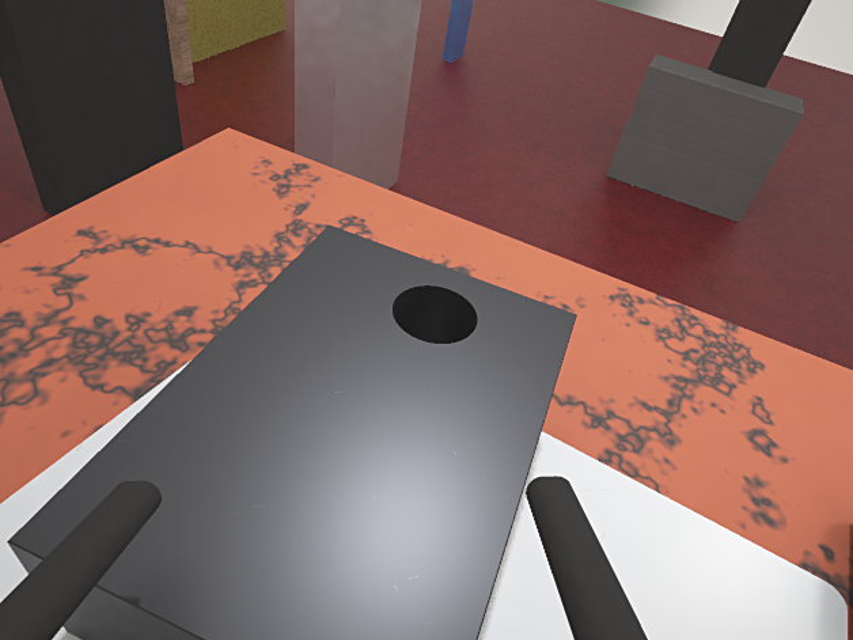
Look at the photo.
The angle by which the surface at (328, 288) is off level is 0 degrees.
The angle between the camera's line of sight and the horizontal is 42 degrees.
